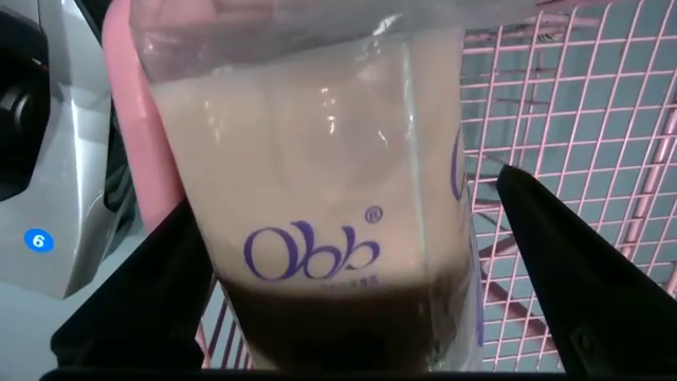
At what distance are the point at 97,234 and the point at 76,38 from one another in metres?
0.276

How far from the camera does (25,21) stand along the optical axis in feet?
1.208

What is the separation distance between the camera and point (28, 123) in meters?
0.405

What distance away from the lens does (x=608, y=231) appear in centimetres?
54.3

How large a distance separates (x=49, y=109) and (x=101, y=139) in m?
0.062

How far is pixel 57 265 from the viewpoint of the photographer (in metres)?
0.512

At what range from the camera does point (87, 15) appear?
36.9 centimetres

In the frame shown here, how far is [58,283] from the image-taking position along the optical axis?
52.8 centimetres

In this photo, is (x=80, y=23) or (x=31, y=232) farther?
(x=31, y=232)

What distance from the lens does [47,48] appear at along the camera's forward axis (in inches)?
15.05

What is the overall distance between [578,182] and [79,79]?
0.683 metres

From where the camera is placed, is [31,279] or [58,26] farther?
[31,279]

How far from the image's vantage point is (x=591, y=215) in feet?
1.763

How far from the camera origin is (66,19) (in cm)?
37.1

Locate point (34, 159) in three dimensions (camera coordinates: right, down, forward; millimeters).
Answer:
(-383, -40, 435)

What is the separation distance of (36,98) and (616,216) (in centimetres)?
80.4

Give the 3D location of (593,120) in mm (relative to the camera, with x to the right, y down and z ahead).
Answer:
(369, -101, 494)

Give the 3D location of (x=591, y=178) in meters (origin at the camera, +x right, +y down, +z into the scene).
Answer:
(0.384, -0.018, 0.518)

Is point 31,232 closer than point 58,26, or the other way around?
point 58,26

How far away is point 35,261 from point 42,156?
184 millimetres

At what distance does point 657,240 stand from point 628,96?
232 mm
